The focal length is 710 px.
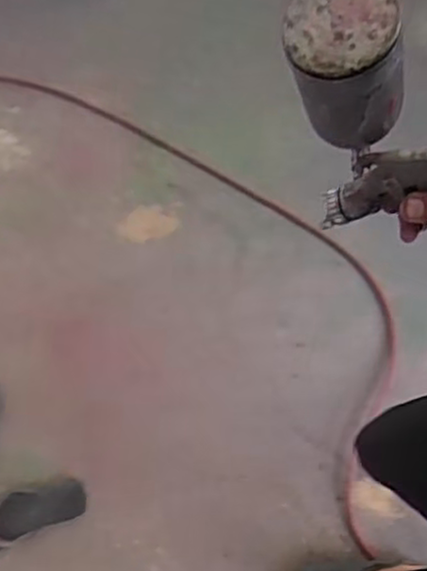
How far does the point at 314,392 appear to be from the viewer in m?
1.529

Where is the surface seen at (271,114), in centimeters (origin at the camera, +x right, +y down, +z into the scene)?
(13.3, -37.2, 166.0)

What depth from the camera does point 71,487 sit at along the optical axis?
4.728 feet

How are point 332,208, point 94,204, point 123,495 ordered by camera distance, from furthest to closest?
1. point 94,204
2. point 123,495
3. point 332,208

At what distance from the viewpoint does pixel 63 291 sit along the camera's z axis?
1.623 metres

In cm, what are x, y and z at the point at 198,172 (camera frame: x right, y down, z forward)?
(-3.4, -26.2, 176.2)

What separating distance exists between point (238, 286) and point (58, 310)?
1.310 feet

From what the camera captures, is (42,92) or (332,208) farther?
(42,92)

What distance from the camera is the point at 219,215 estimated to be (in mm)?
1711

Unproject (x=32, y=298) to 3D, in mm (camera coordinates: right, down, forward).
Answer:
(-402, 35, 1627)

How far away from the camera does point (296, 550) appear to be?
1377mm

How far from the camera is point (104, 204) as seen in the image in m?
1.746

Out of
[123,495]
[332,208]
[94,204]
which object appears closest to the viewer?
[332,208]

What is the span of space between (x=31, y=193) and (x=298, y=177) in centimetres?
63.6

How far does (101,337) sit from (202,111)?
1.880 ft

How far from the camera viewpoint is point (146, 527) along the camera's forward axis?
1.409 m

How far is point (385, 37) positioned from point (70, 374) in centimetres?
118.9

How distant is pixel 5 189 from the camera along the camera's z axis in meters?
1.778

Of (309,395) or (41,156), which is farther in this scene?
(41,156)

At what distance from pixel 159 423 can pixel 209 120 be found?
2.328 ft

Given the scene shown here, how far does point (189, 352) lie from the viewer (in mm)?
1579

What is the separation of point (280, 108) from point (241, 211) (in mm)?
240

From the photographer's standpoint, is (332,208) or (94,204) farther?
(94,204)
